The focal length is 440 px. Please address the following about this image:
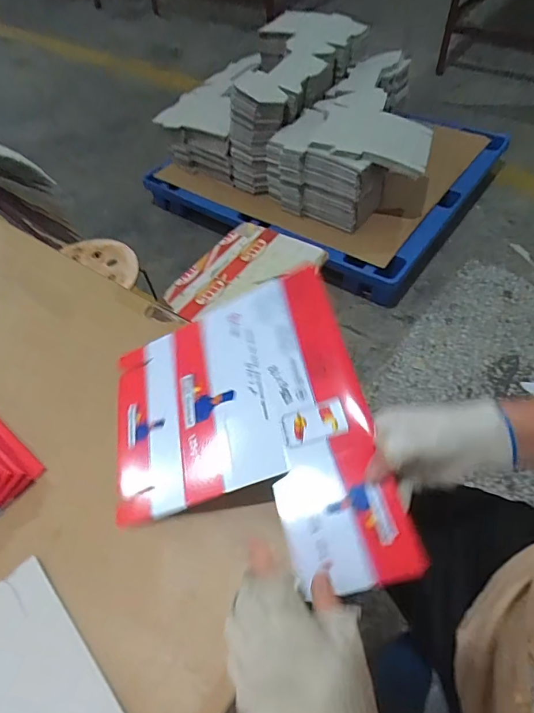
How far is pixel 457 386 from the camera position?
1.308 metres

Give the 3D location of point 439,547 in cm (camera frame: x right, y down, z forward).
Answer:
(20.0, 22.1, 51.3)

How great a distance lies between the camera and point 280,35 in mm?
1642

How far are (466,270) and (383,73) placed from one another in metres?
0.760

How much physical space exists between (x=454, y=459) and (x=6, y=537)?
0.466 meters

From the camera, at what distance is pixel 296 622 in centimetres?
30.5

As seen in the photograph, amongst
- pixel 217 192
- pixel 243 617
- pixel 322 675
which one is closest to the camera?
pixel 322 675

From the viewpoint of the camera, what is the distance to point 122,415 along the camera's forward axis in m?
0.543

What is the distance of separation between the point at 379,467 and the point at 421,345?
107.9cm

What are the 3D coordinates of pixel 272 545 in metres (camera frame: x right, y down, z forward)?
(0.005, 0.195, 0.451)

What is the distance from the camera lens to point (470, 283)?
5.019ft

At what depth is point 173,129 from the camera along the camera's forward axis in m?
1.591

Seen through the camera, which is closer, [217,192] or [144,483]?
[144,483]

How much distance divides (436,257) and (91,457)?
140.4 centimetres

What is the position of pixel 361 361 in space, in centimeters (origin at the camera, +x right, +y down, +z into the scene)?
(29.0, 1.5, 137.3)

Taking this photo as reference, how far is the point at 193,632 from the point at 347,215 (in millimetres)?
1352

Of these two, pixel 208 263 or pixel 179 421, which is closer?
pixel 179 421

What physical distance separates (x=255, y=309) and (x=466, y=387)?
3.222 feet

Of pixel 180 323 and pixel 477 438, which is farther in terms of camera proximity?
pixel 180 323

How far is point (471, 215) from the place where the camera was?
166.3cm

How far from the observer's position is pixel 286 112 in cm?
146.6

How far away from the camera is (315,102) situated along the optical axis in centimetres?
152.1

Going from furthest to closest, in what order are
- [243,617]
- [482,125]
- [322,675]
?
[482,125]
[243,617]
[322,675]
